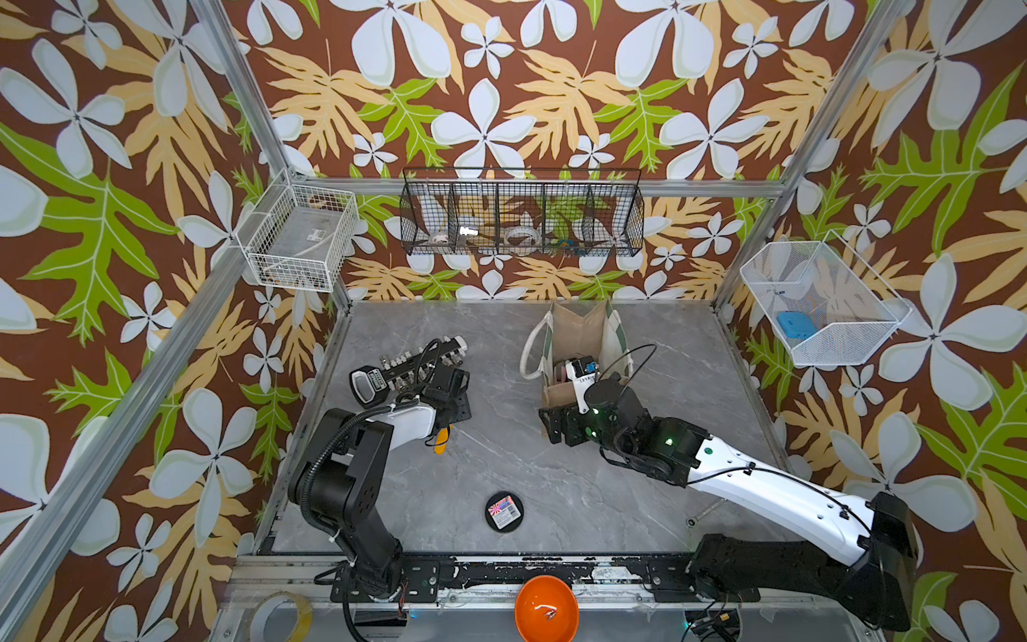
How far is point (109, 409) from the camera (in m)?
0.523
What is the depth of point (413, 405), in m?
0.665
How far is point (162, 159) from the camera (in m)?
0.608
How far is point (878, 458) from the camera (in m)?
0.713
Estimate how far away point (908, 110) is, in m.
0.666
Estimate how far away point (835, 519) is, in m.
0.426
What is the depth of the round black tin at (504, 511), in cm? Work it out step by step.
Endpoints: (484, 511), (523, 511)
Actual size ~ 8.2 cm
Size in the image = 523 - 484 = 39 px
Focal length ~ 390 px
Depth = focal length * actual size / size in the image = 390 * 8.2 / 39 = 82.0 cm
